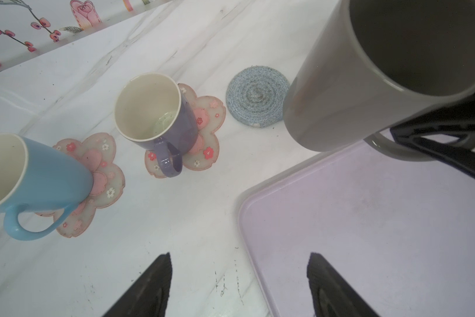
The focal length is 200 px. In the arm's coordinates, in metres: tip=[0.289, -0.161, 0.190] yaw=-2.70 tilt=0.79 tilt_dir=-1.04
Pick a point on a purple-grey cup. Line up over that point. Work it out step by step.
Purple-grey cup: pixel (159, 119)
Going straight down, the gripper lands at: (252, 239)
Gap right in the picture ≈ -0.145 m
Gap up in the picture ≈ 0.169 m
Picture right, in the arm's axes = (cos(yaw), sin(yaw)) = (cos(-2.70), sin(-2.70)) = (-0.904, -0.427)
Picture up, in the arm's axes = (-sin(yaw), cos(yaw)) = (0.427, -0.904)
Move = gap right × picture right + gap up × picture up = -0.145 × (-0.904, -0.427) + 0.169 × (0.427, -0.904) = (0.203, -0.091) m
New position = tip + move = (0.289, -0.161) + (0.203, -0.091) = (0.492, -0.252) m
Distance to move = √(0.203² + (-0.091)²) = 0.222 m
Lined up before the move (within 0.02 m)? 0.222 ≥ 0.02, so no
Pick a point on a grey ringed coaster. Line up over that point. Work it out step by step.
Grey ringed coaster: pixel (255, 101)
Going straight down, the gripper lands at: (252, 239)
Gap right in the picture ≈ 0.010 m
Gap up in the picture ≈ 0.194 m
Picture right, in the arm's axes = (cos(yaw), sin(yaw)) = (cos(-2.70), sin(-2.70)) = (-0.904, -0.427)
Picture up, in the arm's axes = (-sin(yaw), cos(yaw)) = (0.427, -0.904)
Move = gap right × picture right + gap up × picture up = 0.010 × (-0.904, -0.427) + 0.194 × (0.427, -0.904) = (0.074, -0.180) m
New position = tip + move = (0.289, -0.161) + (0.074, -0.180) = (0.363, -0.341) m
Distance to move = √(0.074² + (-0.180)²) = 0.195 m
Lined up before the move (within 0.02 m)? 0.195 ≥ 0.02, so no
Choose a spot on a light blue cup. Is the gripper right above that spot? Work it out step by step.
Light blue cup: pixel (38, 178)
Going straight down, the gripper lands at: (252, 239)
Gap right in the picture ≈ -0.238 m
Gap up in the picture ≈ 0.066 m
Picture right, in the arm's axes = (cos(yaw), sin(yaw)) = (cos(-2.70), sin(-2.70)) = (-0.904, -0.427)
Picture up, in the arm's axes = (-sin(yaw), cos(yaw)) = (0.427, -0.904)
Move = gap right × picture right + gap up × picture up = -0.238 × (-0.904, -0.427) + 0.066 × (0.427, -0.904) = (0.243, 0.042) m
New position = tip + move = (0.289, -0.161) + (0.243, 0.042) = (0.532, -0.119) m
Distance to move = √(0.243² + 0.042²) = 0.247 m
Lined up (within 0.02 m)? 0.247 ≥ 0.02, so no
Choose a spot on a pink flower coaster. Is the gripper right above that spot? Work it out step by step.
Pink flower coaster: pixel (105, 171)
Going straight down, the gripper lands at: (252, 239)
Gap right in the picture ≈ -0.233 m
Gap up in the picture ≈ 0.095 m
Picture right, in the arm's axes = (cos(yaw), sin(yaw)) = (cos(-2.70), sin(-2.70)) = (-0.904, -0.427)
Picture up, in the arm's axes = (-sin(yaw), cos(yaw)) = (0.427, -0.904)
Move = gap right × picture right + gap up × picture up = -0.233 × (-0.904, -0.427) + 0.095 × (0.427, -0.904) = (0.251, 0.014) m
New position = tip + move = (0.289, -0.161) + (0.251, 0.014) = (0.540, -0.147) m
Distance to move = √(0.251² + 0.014²) = 0.251 m
Lined up (within 0.02 m)? 0.251 ≥ 0.02, so no
